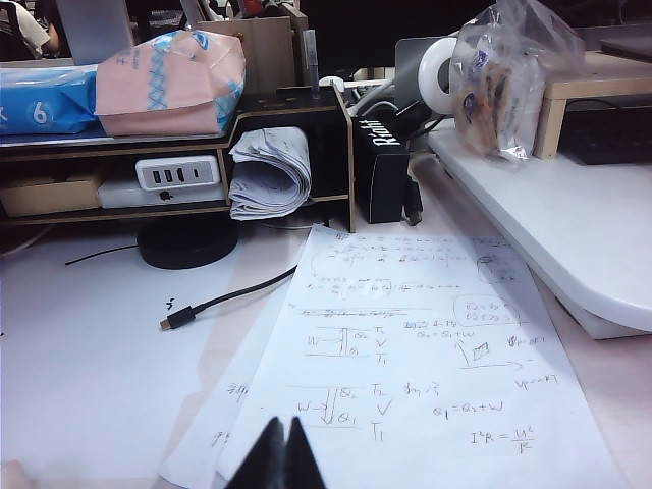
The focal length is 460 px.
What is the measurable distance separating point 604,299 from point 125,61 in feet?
1.454

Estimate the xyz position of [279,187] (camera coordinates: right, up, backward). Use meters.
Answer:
(-0.052, 0.055, -0.459)

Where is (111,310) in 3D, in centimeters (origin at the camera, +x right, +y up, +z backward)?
(-18.9, -5.8, -39.9)

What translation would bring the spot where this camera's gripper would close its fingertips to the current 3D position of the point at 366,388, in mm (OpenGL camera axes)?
(32, -59, -211)

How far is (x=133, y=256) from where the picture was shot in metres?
0.479

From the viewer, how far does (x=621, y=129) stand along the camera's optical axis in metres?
0.552

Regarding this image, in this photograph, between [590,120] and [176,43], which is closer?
[176,43]

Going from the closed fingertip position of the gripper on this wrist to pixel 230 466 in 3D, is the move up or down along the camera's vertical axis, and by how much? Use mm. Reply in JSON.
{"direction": "down", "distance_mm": 88}

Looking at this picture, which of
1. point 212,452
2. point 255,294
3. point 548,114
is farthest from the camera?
point 548,114

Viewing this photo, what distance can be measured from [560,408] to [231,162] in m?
0.358

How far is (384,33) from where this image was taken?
0.826 m

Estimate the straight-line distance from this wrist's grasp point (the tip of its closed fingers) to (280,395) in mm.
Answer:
219

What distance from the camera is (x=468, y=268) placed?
1.418 feet

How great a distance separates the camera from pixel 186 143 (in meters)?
0.446

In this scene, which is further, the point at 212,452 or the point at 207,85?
the point at 207,85

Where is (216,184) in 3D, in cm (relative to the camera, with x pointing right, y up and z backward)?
(-11.8, 5.9, -47.3)

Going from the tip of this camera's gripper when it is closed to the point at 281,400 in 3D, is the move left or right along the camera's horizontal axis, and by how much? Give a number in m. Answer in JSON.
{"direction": "left", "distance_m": 0.024}

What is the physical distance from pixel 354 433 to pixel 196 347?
0.466ft

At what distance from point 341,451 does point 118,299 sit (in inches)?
9.98

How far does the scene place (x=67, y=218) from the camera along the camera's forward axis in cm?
47.2

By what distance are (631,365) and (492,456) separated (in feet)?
0.437

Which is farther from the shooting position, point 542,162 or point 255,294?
point 542,162

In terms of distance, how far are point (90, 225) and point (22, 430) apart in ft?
1.012

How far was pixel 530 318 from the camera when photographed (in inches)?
14.35

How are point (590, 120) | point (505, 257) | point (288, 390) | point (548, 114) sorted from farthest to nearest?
1. point (590, 120)
2. point (548, 114)
3. point (505, 257)
4. point (288, 390)

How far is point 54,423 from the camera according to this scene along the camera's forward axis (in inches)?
11.57

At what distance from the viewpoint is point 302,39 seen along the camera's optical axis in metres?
0.607
